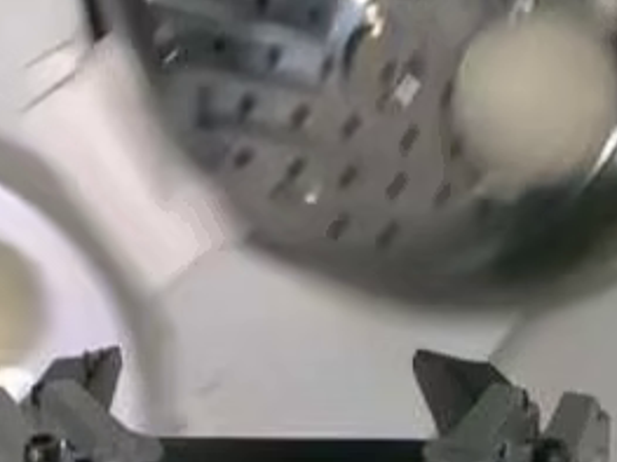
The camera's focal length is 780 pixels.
Query: In terms of distance to the camera, which is greater: pixel (369, 57) or the plate at (62, 308)? Answer in JSON.
Result: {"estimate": "plate at (62, 308)"}
Query: I want to know how far pixel (280, 59) is from the camera. (Unit: cm) Roughly is fine. Answer in JSON.
Result: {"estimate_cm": 33}
Query: Let me know the depth of pixel (127, 188). (Unit: cm) Roughly is fine. Answer in JSON.
Result: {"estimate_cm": 27}
Query: Compare pixel (289, 336) with pixel (378, 8): which one is closer to the camera? Answer in JSON.
Result: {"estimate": "pixel (378, 8)"}
